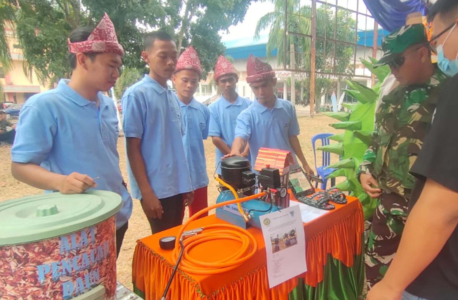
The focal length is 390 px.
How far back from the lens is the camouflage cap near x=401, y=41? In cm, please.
180.1 centimeters
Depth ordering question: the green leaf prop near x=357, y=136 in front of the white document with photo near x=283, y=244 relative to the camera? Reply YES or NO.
NO
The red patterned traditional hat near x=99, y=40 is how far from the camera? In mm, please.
1632 millimeters
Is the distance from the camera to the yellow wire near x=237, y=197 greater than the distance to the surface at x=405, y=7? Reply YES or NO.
NO
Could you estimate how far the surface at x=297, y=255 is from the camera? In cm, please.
159.4 centimeters
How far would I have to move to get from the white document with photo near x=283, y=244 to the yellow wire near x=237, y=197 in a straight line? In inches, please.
10.3 inches
